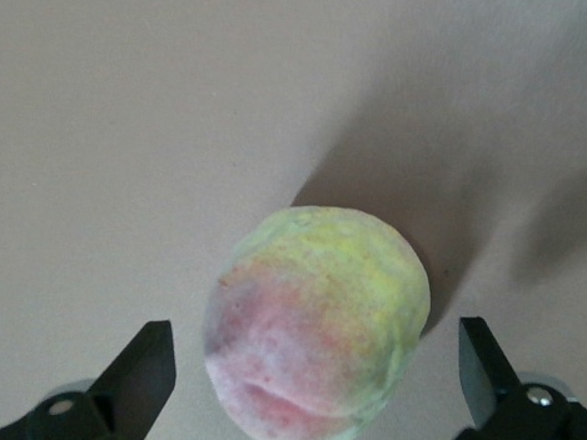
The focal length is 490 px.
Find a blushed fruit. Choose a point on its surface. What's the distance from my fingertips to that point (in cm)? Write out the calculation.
Where the fingertips would meet: at (317, 329), depth ~ 16.4 cm
Blushed fruit: at (319, 306), depth ~ 13.7 cm
Forward = object depth - fingertip depth = 13.7 - 16.4 = -2.7 cm
Right of the fingertips ~ 0.2 cm
Down from the fingertips ~ -1.6 cm
Total distance = sqrt(forward**2 + right**2 + down**2) = sqrt((-2.7)**2 + 0.2**2 + (-1.6)**2) = 3.1 cm
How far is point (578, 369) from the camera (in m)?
0.169
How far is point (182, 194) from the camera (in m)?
0.210
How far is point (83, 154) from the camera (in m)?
0.222
